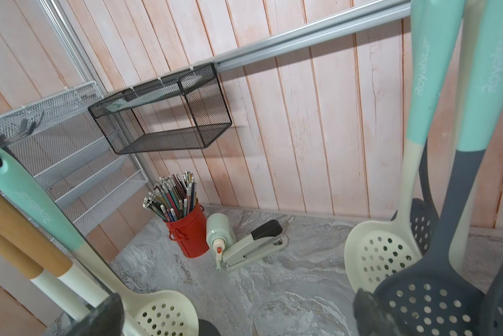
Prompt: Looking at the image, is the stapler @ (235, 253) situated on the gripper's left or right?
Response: left

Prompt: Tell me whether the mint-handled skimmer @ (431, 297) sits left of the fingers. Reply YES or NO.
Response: NO

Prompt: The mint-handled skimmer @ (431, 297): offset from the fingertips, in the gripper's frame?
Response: 0.185 m right, 0.119 m down, 0.095 m forward

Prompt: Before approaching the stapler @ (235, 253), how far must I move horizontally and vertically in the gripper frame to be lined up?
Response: 0.018 m left, 0.295 m down

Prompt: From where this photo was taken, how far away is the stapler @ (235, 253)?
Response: 0.523 m

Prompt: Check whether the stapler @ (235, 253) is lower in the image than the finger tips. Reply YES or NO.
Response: NO

